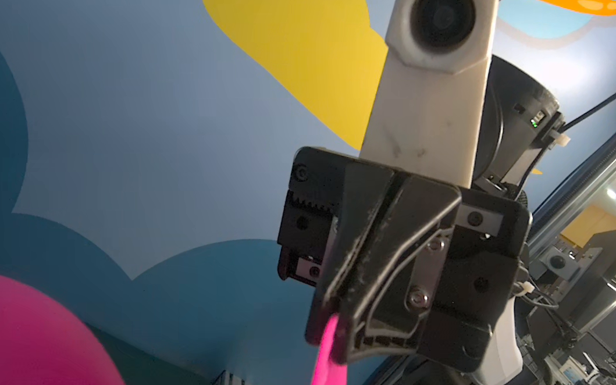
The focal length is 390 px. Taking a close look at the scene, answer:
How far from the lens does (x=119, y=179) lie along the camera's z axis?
0.628 metres

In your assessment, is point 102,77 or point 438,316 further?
point 102,77

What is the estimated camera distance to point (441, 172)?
0.547 feet

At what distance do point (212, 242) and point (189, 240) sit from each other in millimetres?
38

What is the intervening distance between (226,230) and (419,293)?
0.567 m

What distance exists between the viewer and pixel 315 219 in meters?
0.183

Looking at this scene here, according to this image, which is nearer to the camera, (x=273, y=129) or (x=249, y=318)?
(x=273, y=129)

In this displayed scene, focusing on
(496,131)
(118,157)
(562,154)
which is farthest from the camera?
(562,154)

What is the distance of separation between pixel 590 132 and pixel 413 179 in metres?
0.702

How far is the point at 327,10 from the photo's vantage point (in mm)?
572

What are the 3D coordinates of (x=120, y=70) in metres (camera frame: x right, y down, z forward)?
(-0.273, -0.163, 0.570)

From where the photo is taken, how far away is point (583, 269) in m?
0.644

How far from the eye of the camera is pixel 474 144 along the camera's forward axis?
160mm

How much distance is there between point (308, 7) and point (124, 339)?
2.093ft

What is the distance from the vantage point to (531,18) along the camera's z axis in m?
0.608

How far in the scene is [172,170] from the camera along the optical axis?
632 millimetres

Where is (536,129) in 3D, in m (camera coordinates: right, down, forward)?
(0.130, -0.033, 0.227)

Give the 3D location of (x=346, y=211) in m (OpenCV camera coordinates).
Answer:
(0.014, 0.007, 0.138)

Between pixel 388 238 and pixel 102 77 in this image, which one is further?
pixel 102 77

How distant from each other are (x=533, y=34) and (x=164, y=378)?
0.816m

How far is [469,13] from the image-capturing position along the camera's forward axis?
0.452 ft

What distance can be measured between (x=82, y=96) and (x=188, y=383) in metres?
0.502

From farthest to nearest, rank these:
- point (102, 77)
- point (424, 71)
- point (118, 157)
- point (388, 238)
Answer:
1. point (118, 157)
2. point (102, 77)
3. point (424, 71)
4. point (388, 238)
